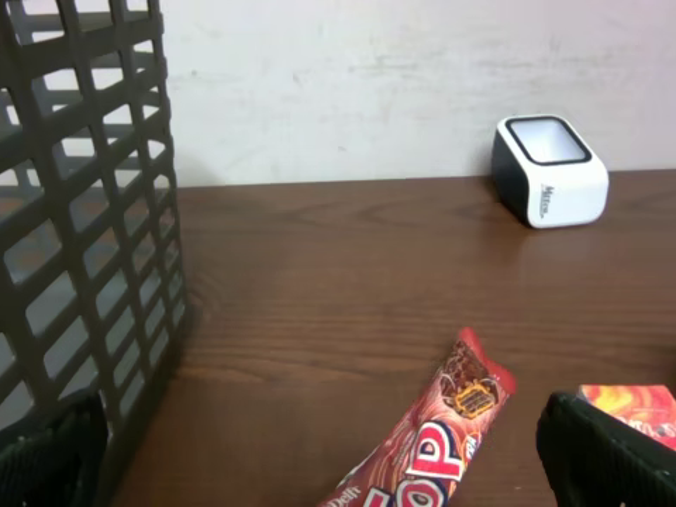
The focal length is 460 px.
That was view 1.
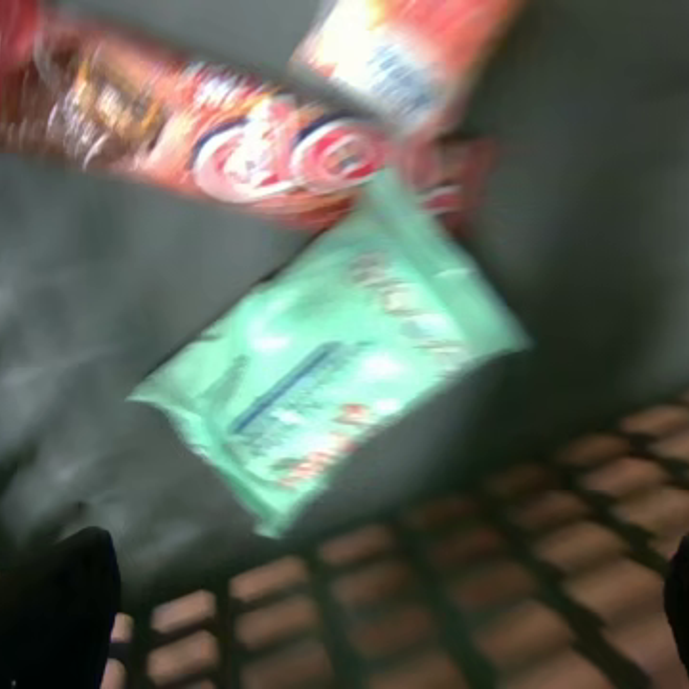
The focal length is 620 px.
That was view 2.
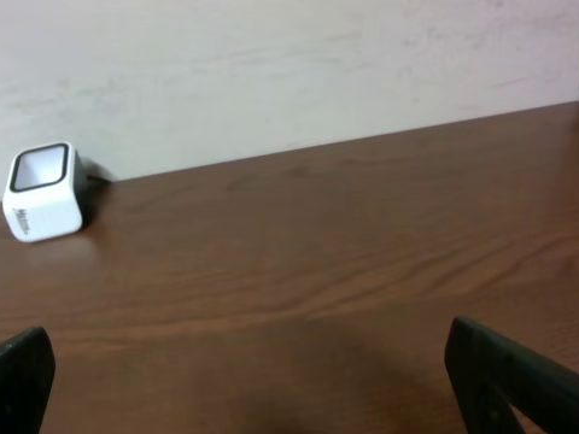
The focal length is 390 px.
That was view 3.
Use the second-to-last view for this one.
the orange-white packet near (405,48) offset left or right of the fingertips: 0.2 inches right
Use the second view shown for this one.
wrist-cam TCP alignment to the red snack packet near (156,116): 3.0 inches left, then 2.0 inches up
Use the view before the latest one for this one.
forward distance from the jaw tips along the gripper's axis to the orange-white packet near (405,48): 6.8 inches
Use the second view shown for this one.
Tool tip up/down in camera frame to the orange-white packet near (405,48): Up
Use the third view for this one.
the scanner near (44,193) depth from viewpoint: 18.2 inches
